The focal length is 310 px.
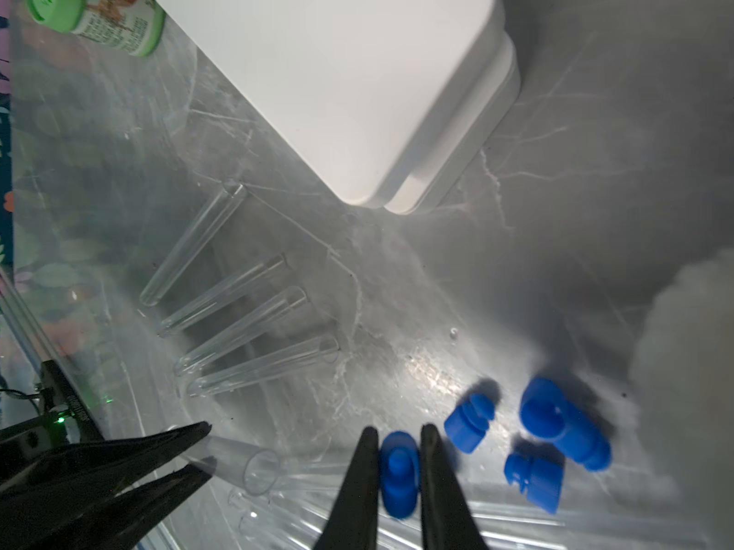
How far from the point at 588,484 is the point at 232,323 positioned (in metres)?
0.21

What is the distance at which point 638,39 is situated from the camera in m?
0.09

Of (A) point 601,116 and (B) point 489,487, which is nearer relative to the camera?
(A) point 601,116

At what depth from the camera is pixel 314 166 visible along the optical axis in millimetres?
98

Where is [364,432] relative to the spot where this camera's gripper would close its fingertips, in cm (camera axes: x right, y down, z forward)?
(-0.8, -0.4, 0.0)

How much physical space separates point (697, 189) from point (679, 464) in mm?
86

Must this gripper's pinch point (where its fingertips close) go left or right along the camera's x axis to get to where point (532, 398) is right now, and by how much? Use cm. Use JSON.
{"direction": "right", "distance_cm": 5.2}

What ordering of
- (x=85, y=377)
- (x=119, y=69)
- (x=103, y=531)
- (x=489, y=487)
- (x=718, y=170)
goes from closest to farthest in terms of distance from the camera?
(x=718, y=170) < (x=489, y=487) < (x=103, y=531) < (x=119, y=69) < (x=85, y=377)

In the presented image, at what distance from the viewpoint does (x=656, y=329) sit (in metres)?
0.10

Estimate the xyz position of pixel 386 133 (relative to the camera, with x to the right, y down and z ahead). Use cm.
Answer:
(0.6, -3.7, 8.5)

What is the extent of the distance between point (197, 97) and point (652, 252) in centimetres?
26.4

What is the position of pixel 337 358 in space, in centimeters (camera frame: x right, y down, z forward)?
(-1.5, 4.3, 17.5)

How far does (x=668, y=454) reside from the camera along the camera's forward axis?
0.10 metres

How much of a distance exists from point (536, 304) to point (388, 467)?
7.9cm

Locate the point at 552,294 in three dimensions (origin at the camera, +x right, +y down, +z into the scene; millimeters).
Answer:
(71, 7, 113)

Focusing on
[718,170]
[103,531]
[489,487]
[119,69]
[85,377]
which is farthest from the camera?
[85,377]

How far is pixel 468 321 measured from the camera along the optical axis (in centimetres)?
13.3

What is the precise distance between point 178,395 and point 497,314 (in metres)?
0.27

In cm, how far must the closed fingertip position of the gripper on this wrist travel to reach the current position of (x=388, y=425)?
7.0

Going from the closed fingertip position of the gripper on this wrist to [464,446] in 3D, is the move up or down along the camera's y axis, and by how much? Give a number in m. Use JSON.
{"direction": "down", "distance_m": 0.019}

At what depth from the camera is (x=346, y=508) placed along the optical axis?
0.228 ft

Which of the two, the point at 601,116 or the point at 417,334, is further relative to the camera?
the point at 417,334

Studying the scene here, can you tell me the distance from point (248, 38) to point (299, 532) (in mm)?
255

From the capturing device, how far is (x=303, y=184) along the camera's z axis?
6.87 inches

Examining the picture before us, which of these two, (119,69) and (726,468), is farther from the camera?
(119,69)

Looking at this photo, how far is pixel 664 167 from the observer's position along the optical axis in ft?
0.30

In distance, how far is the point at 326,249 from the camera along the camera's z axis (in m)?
0.17
